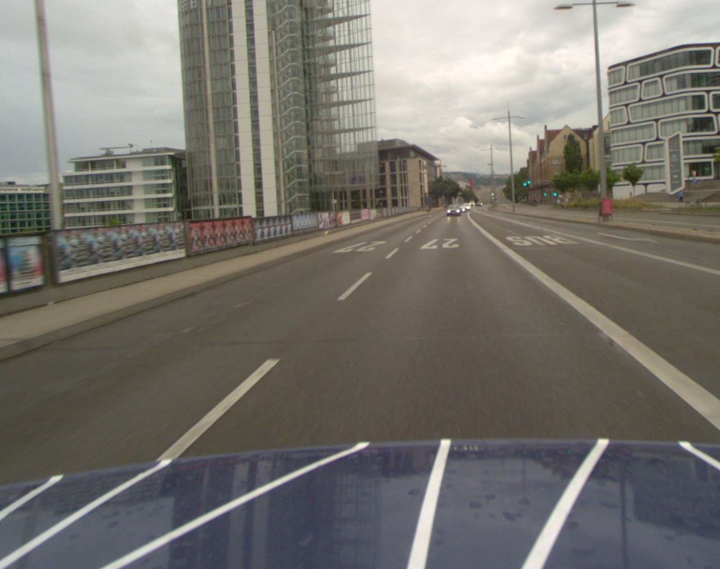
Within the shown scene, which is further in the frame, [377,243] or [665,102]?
[665,102]

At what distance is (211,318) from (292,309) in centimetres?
123

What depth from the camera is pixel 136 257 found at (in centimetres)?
1066

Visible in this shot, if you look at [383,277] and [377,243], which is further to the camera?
[377,243]

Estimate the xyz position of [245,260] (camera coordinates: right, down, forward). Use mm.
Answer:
(-3316, -814, 15157)

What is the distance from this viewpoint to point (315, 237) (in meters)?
23.1

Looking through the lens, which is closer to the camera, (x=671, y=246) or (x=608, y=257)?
(x=608, y=257)

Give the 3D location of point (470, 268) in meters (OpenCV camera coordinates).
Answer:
(2.66, -0.37, 10.84)

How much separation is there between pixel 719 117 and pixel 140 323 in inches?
3276

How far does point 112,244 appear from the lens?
997 centimetres

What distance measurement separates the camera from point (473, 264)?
11.4 metres

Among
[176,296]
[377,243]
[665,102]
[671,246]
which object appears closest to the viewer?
[176,296]

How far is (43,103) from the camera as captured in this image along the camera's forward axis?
8892mm

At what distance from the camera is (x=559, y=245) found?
14526 millimetres

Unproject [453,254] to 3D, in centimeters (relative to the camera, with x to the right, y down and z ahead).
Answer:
(302, -93, 1459)

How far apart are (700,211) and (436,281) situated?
32.7 m

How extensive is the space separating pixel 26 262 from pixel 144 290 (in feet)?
8.00

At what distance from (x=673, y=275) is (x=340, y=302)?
21.5 feet

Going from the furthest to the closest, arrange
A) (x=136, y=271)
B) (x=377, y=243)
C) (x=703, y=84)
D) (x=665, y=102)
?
1. (x=665, y=102)
2. (x=703, y=84)
3. (x=377, y=243)
4. (x=136, y=271)

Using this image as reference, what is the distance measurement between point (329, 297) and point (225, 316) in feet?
5.85

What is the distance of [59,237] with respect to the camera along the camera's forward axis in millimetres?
8830

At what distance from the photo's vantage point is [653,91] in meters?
65.8

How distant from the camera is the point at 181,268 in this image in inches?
484
